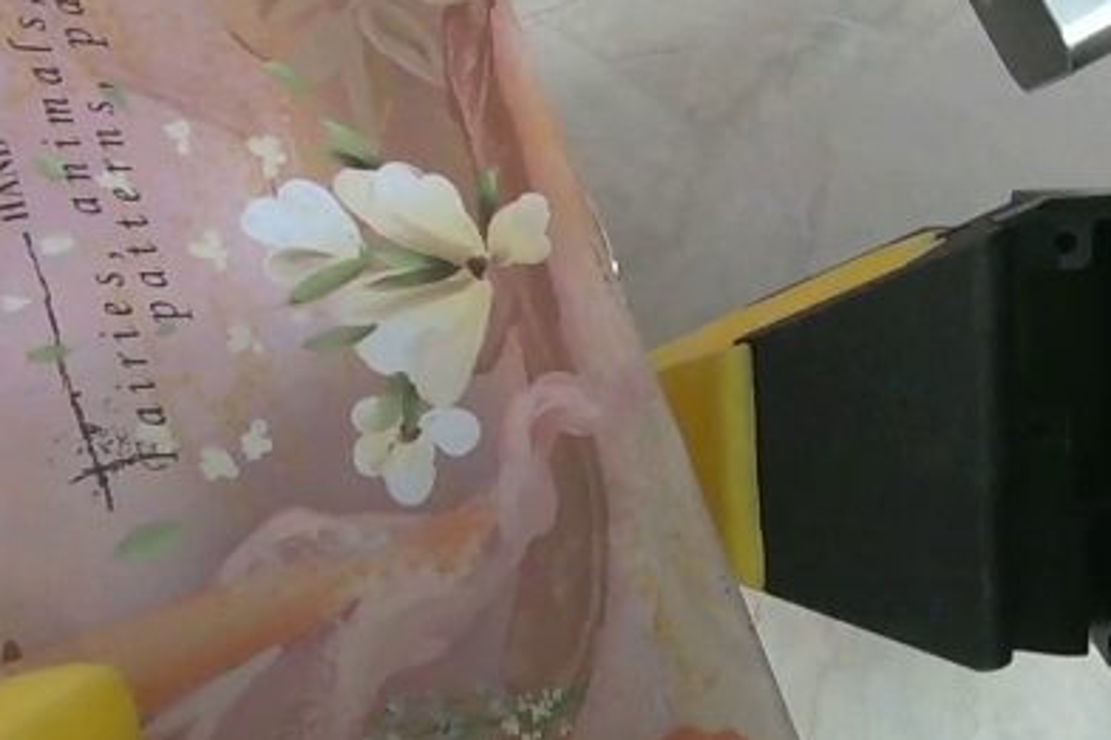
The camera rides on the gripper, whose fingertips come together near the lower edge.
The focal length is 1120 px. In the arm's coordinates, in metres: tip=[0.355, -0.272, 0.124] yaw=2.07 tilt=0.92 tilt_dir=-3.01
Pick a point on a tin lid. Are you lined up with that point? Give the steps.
Tin lid: pixel (177, 333)
Spot straight below the gripper: (560, 733)
Offset right in the image ~ -0.041 m
Offset up in the image ~ 0.036 m
Image right, in the arm's axes = (cos(yaw), sin(yaw)) = (cos(2.07), sin(2.07)) = (-0.479, 0.878)
Image up, in the arm's axes = (-sin(yaw), cos(yaw)) = (-0.878, -0.479)
Move = offset right * image right + offset up * image up = -0.041 * (-0.479, 0.878) + 0.036 * (-0.878, -0.479) = (-0.012, -0.053) m
Goal = tip + move = (0.355, -0.272) + (-0.012, -0.053) = (0.343, -0.325) m
Distance to move = sqrt((-0.012)**2 + (-0.053)**2) = 0.054 m
Lined up (within 0.02 m)? 0.054 >= 0.02, so no
